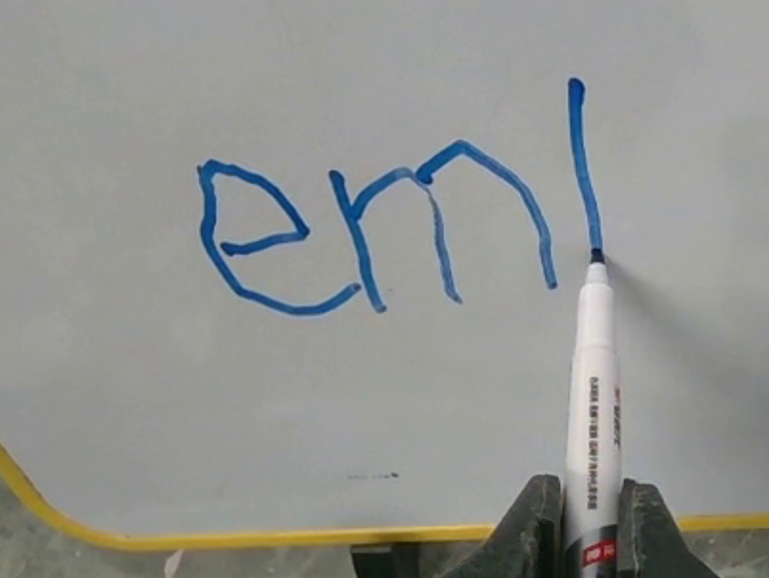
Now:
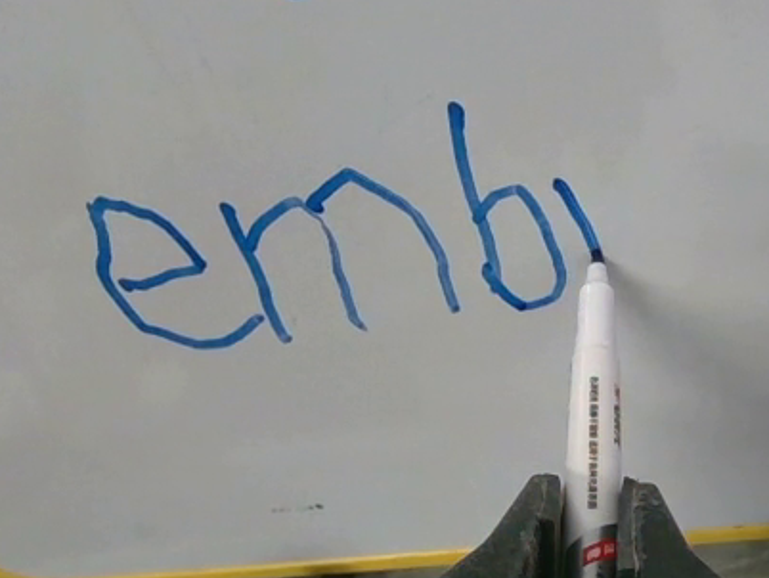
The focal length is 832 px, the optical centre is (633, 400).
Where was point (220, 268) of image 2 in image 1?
[323, 236]
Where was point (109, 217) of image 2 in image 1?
[219, 180]
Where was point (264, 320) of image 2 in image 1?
[361, 289]
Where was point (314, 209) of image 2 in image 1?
[423, 180]
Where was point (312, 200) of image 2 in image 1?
[422, 171]
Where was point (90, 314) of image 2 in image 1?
[190, 277]
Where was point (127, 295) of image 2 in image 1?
[227, 259]
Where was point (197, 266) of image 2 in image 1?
[300, 233]
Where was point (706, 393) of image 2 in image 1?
out of view
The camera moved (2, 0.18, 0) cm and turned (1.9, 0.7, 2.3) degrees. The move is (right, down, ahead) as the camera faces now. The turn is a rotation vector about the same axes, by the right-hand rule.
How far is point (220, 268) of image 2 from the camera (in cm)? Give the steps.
Match in image 1: (323, 236)
Lens distortion: small
Corrected for the turn = (323, 236) rotated by (-1.9, -0.7, -2.3) degrees = (307, 277)
Disparity in x = 307 − 220 = 87 px
Pixels from centre = 307 − 633 = -326 px
Depth = (focal length × move right − pixels from centre × move ahead) ÷ disparity = (832 × 2 − (-326) × 0) ÷ 87 = (1664 − 0) ÷ 87 = 1664 ÷ 87 = 19.1 cm
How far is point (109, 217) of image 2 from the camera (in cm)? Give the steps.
Match in image 1: (219, 180)
Lens distortion: small
Corrected for the turn = (219, 180) rotated by (-1.9, -0.7, -2.3) degrees = (202, 225)
Disparity in x = 202 − 109 = 93 px
Pixels from centre = 202 − 633 = -431 px
Depth = (focal length × move right − pixels from centre × move ahead) ÷ disparity = (832 × 2 − (-431) × 0) ÷ 93 = (1664 − 0) ÷ 93 = 1664 ÷ 93 = 17.9 cm
